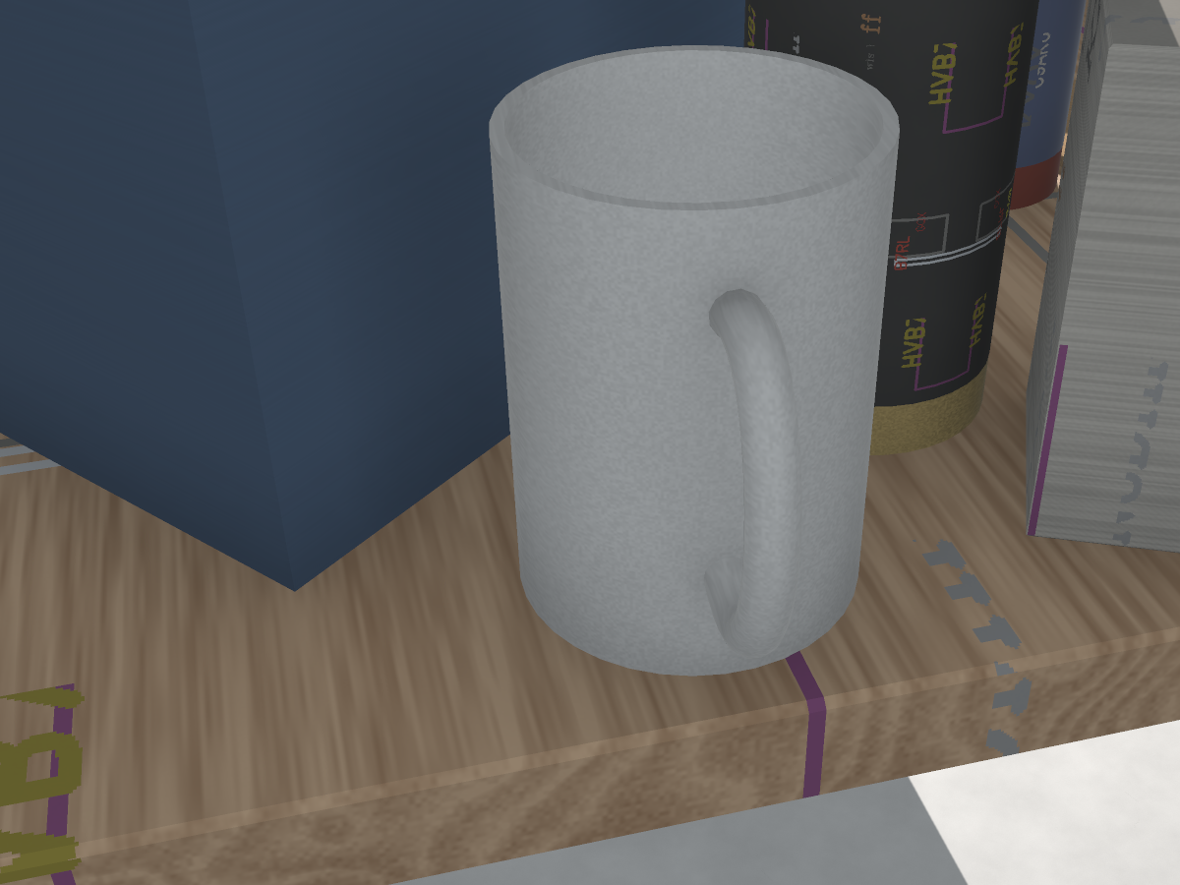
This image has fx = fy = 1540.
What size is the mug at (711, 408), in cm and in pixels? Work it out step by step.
Real size ~ 13.5 cm
Opposite edges: (689, 45), (728, 672)
Size in the image = sqrt((728 - 689)**2 + (672 - 45)**2) = 628 px
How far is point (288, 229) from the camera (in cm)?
31.7
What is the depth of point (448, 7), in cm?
33.3
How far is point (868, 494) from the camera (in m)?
0.382
